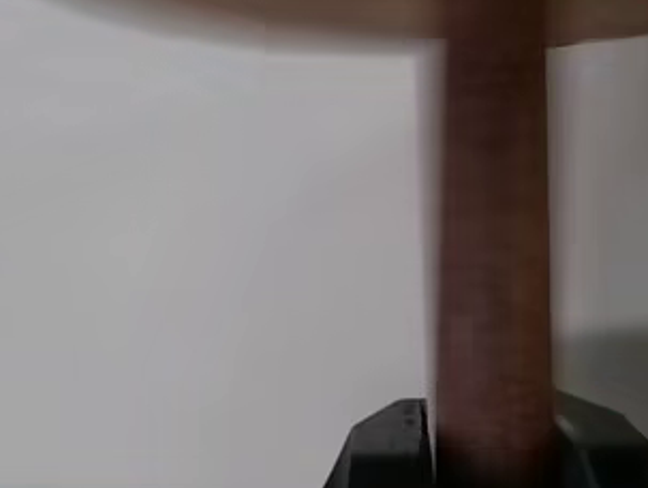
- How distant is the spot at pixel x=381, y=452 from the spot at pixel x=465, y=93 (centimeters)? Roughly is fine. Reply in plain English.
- About 3 centimeters apart.
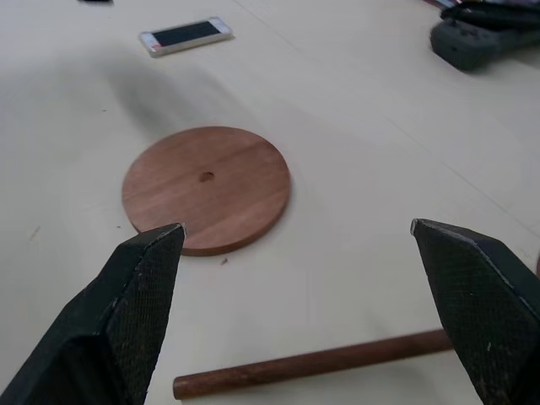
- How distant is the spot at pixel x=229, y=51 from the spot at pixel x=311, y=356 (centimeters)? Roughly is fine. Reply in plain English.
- About 39 centimeters apart.
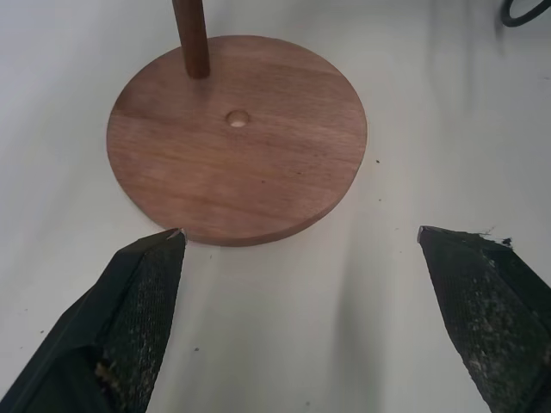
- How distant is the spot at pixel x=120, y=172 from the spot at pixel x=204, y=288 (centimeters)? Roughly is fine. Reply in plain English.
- About 7 centimeters apart.
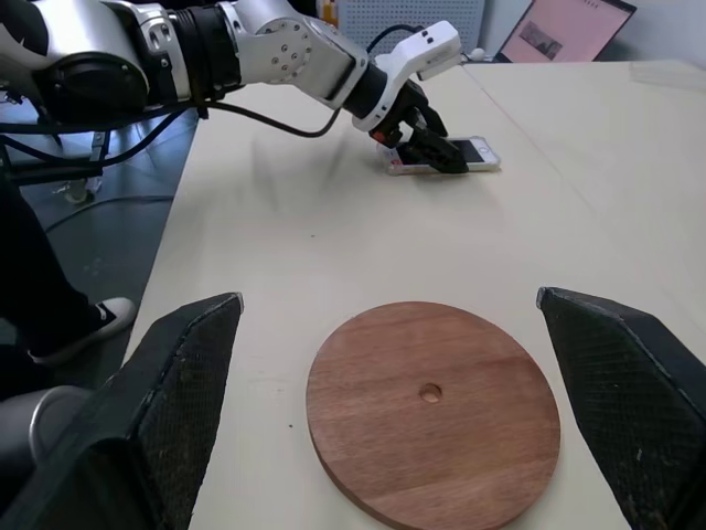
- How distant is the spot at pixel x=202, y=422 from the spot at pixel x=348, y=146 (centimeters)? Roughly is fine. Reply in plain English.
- About 43 centimeters apart.
